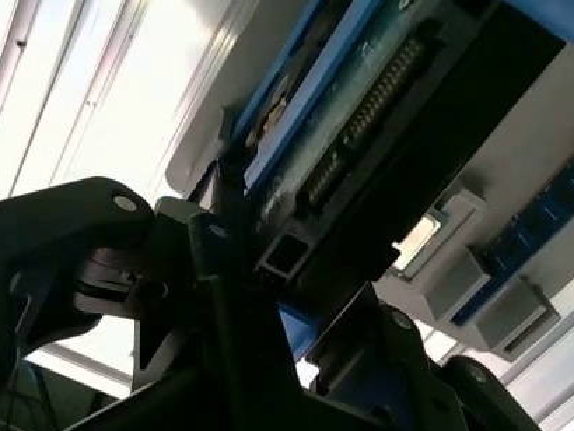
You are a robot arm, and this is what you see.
**Please verify whether the lens is less than 10 cm from the point at x=567, y=372. Write 1 for yes and 0 for no.**
0

**Could you tell me how far apart the point at x=445, y=350 and the point at x=51, y=349 really are? (in cm) Digits only.**
23.5

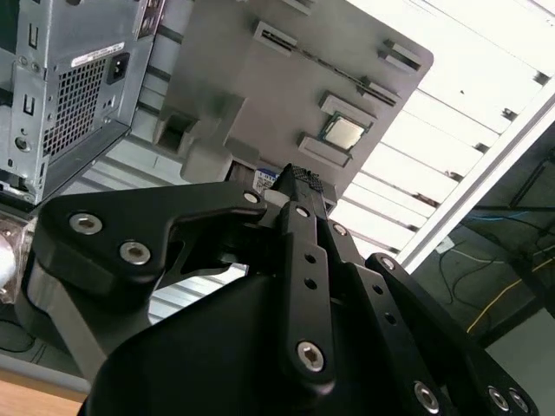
**Please verify whether the lens is less than 6 cm from the point at x=138, y=203. Write 1 for yes and 0 for no.**
0

**Could you tell me how far apart the point at x=439, y=119 and the point at x=105, y=68 really are? (in cm) Digits only.**
32.0

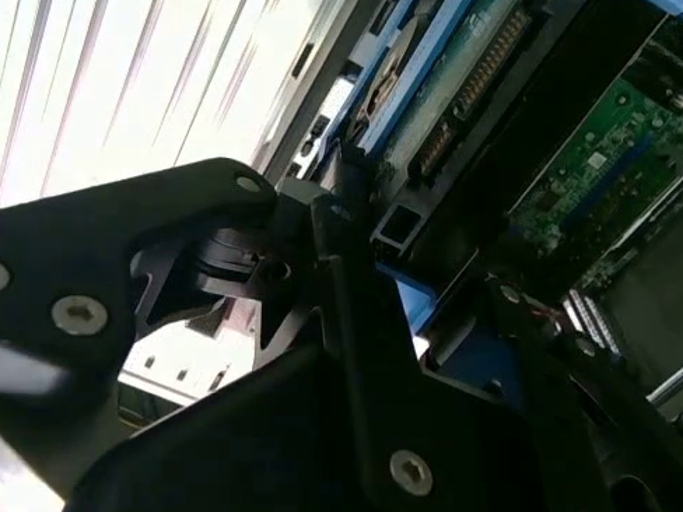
**Please verify whether the lens is less than 20 cm from the point at x=609, y=59. Write 1 for yes and 0 for no.**
1

**Could you tell me how far apart the point at x=363, y=253 and the point at x=143, y=249 really are? (in cm) Digits only.**
3.9

